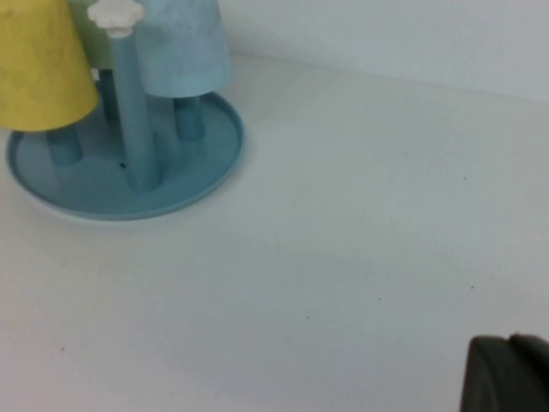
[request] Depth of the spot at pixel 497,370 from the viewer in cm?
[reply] 9.8
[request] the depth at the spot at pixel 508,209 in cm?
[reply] 41.5
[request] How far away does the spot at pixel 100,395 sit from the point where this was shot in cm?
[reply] 30.7
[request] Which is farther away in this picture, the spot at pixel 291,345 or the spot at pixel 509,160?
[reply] spot at pixel 509,160
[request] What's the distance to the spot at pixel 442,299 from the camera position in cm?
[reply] 35.9
